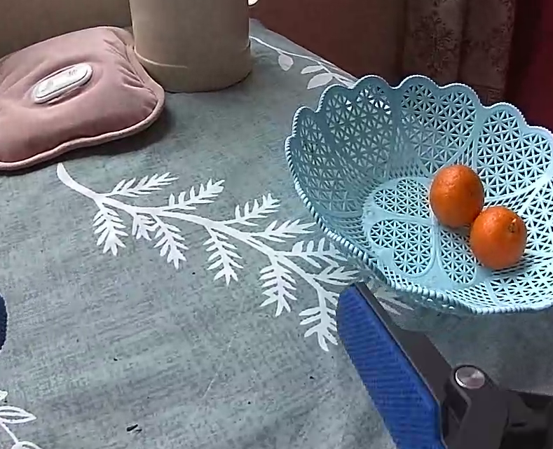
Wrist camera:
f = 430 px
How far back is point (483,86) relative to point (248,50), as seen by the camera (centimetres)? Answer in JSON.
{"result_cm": 44.6}

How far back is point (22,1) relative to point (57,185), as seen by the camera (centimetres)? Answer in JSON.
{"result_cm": 16.5}

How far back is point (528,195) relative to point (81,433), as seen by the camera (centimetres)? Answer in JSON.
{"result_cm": 10.9}

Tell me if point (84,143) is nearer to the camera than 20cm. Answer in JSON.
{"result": false}

